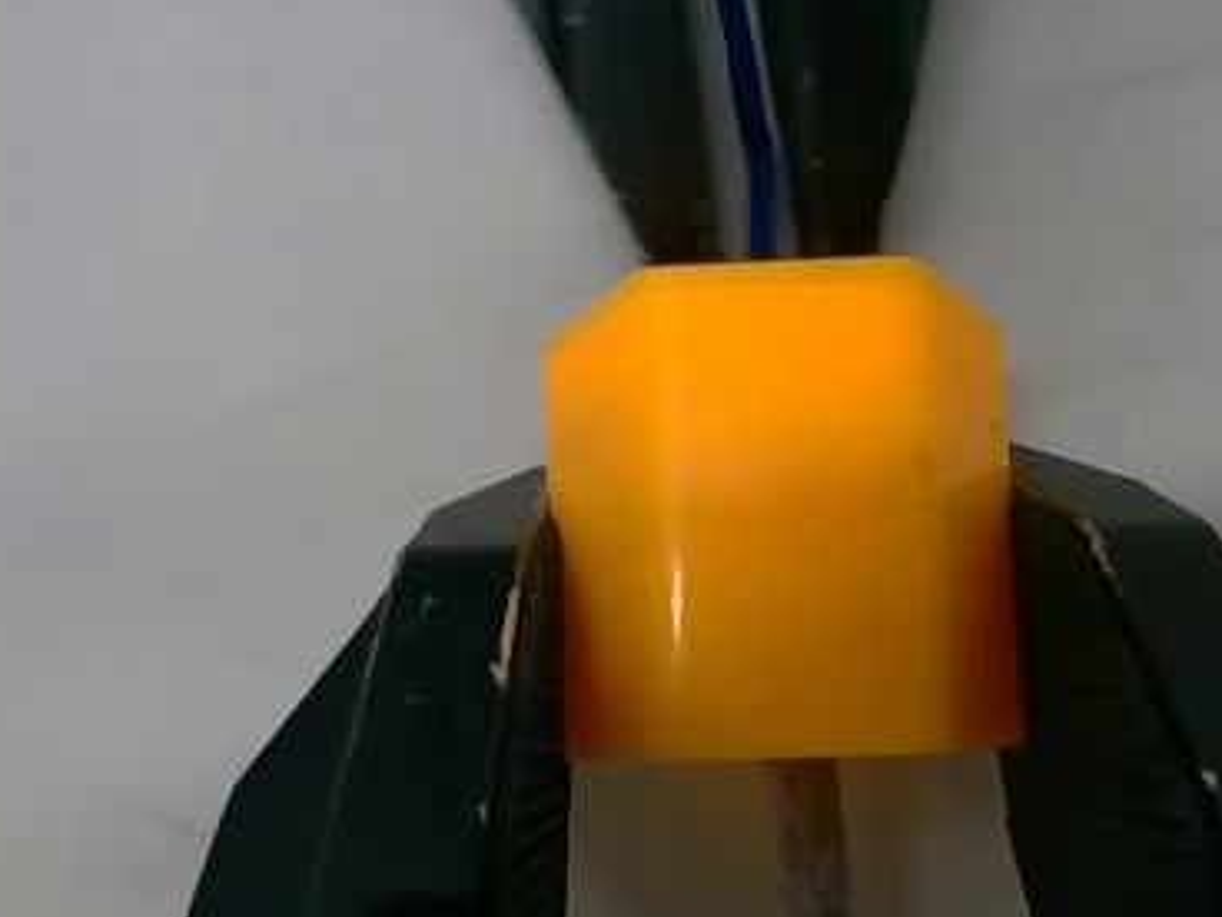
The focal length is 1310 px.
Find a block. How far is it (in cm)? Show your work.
Location: (778, 496)
Endpoints: (771, 259), (791, 757)
Span in the image = √((791 − 771)² + (757 − 259)²) = 498 px
True span ≈ 3.0 cm
Depth = focal length × true span ÷ span in the image = 1310 × 3.0 ÷ 498 = 7.9 cm
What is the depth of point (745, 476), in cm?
7.8
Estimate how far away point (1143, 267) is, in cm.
10.5
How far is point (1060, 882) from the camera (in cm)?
7.7
